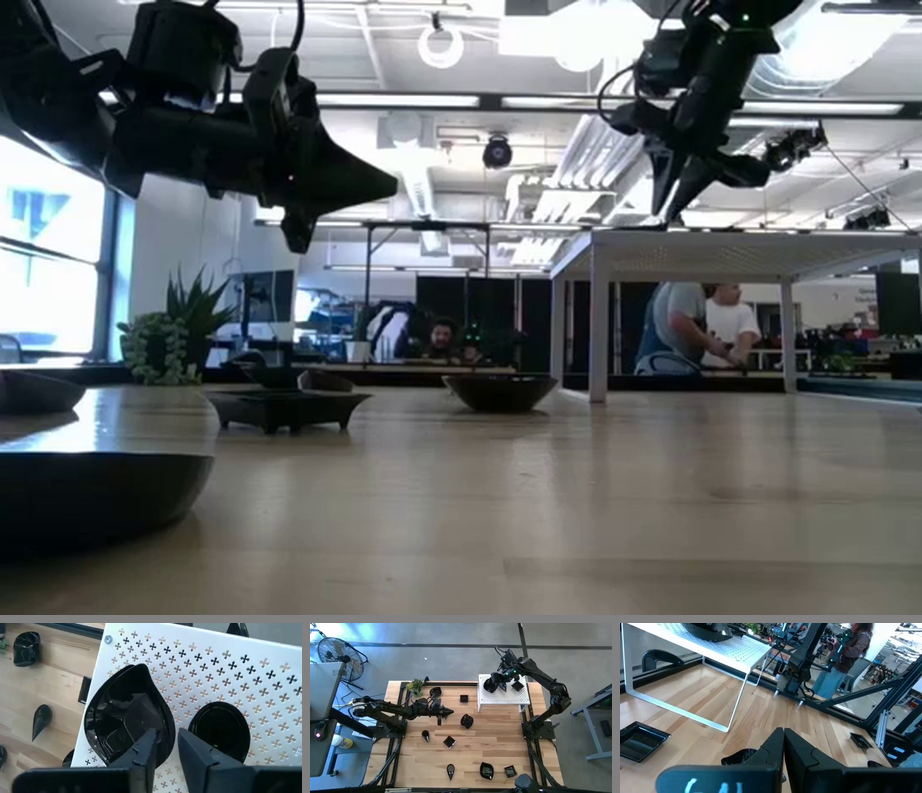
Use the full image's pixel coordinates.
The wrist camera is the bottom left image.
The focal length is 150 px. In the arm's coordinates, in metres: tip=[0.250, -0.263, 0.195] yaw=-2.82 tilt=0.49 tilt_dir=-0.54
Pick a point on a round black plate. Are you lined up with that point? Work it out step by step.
Round black plate: pixel (219, 732)
Where the gripper would land: (175, 729)
Offset right in the image ≈ 0.037 m
Offset up in the image ≈ -0.002 m
Image right, in the arm's axes = (cos(yaw), sin(yaw)) = (cos(-2.82), sin(-2.82)) = (-0.949, -0.316)
Image up, in the arm's axes = (-sin(yaw), cos(yaw)) = (0.316, -0.949)
Move = offset right · image right + offset up · image up = 0.037 · (-0.949, -0.316) + (-0.002) · (0.316, -0.949) = (-0.036, -0.010) m
New position = tip + move = (0.250, -0.263) + (-0.036, -0.010) = (0.214, -0.273) m
Distance to move = √((-0.036)² + (-0.010)²) = 0.037 m
Lined up (within 0.02 m)? 0.037 ≥ 0.02, so no
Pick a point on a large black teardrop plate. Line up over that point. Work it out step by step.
Large black teardrop plate: pixel (127, 712)
Where the gripper would land: (175, 729)
Offset right in the image ≈ -0.047 m
Offset up in the image ≈ 0.014 m
Image right, in the arm's axes = (cos(yaw), sin(yaw)) = (cos(-2.82), sin(-2.82)) = (-0.949, -0.316)
Image up, in the arm's axes = (-sin(yaw), cos(yaw)) = (0.316, -0.949)
Move = offset right · image right + offset up · image up = -0.047 · (-0.949, -0.316) + 0.014 · (0.316, -0.949) = (0.049, 0.002) m
New position = tip + move = (0.250, -0.263) + (0.049, 0.002) = (0.299, -0.261) m
Distance to move = √(0.049² + 0.002²) = 0.049 m
Lined up already (within 0.02 m)? 0.049 ≥ 0.02, so no
